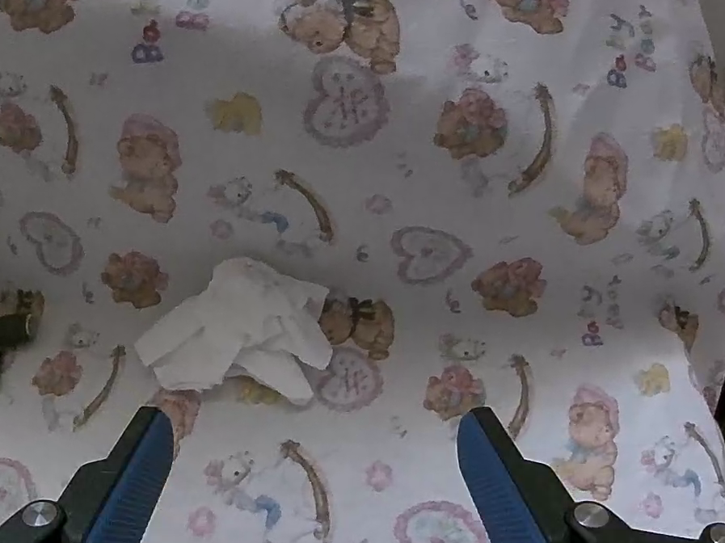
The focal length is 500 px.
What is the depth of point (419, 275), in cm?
20.0
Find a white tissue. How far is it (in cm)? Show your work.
Location: (241, 334)
Edges: (231, 370), (243, 256)
Size in pixels = √((243 - 231)² + (370 - 256)²) = 115 px
Actual size ≈ 4.6 cm
Distance from the camera = focal length · actual size / size in pixels = 500 · 4.6 / 115 = 20.0 cm
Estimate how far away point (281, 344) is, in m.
0.187
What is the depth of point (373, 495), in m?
0.160
